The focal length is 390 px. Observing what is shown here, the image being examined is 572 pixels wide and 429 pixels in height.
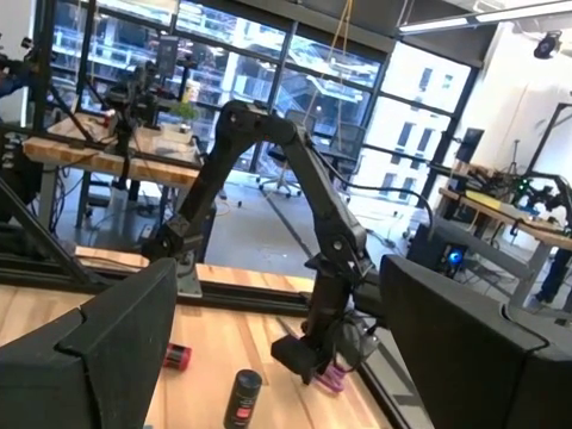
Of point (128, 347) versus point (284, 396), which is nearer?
point (128, 347)

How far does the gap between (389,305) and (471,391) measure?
0.032 meters

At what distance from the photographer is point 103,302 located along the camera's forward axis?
0.075 meters

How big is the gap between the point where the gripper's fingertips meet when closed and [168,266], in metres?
0.033

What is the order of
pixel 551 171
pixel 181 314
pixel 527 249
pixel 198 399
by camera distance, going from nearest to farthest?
pixel 198 399
pixel 181 314
pixel 527 249
pixel 551 171

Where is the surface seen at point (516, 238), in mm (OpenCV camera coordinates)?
(1909, 202, 3402)

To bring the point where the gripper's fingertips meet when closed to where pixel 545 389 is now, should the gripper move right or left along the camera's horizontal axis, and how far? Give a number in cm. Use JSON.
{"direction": "right", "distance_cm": 3.6}

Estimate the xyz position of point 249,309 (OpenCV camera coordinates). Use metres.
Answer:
(-0.077, 0.195, 0.802)

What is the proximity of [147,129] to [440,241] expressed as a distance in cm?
262.9

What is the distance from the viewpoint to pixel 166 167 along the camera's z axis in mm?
1642

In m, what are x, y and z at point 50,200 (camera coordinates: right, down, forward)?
(-0.999, -0.058, 1.557)

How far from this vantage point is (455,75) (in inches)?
206.22

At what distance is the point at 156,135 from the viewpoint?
217.8cm

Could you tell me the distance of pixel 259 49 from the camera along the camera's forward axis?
4542 mm

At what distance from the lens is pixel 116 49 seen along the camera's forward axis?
13.394 feet

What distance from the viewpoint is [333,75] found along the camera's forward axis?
490.2 centimetres

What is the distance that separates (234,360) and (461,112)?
214.96 inches

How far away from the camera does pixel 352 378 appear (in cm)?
70.2

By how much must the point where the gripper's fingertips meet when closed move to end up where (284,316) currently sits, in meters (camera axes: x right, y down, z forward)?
(-0.006, 0.198, 0.719)

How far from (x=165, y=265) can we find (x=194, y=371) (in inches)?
22.03

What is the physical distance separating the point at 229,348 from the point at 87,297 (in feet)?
0.896

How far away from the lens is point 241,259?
3145 mm

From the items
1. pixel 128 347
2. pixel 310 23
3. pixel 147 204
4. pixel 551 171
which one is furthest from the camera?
pixel 310 23

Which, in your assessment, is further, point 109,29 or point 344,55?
point 344,55

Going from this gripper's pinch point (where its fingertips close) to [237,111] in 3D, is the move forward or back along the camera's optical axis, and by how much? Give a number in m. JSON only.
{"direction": "forward", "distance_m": 0.479}

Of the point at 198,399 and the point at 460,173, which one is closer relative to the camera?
the point at 198,399

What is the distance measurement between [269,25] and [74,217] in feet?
10.570
